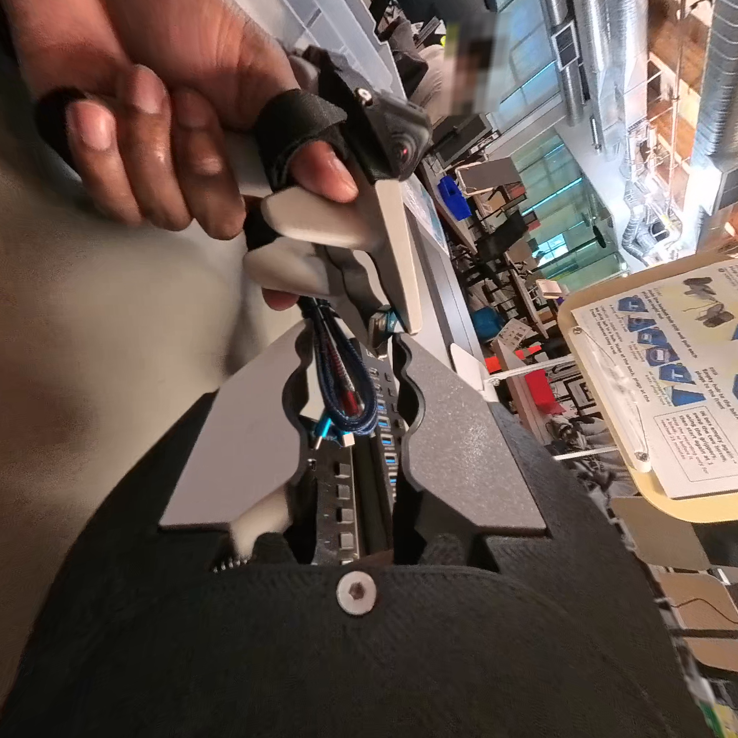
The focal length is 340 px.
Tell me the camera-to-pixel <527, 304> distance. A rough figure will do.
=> 167 inches
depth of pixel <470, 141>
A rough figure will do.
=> 74 inches
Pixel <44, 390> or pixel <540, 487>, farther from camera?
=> Pixel <44, 390>
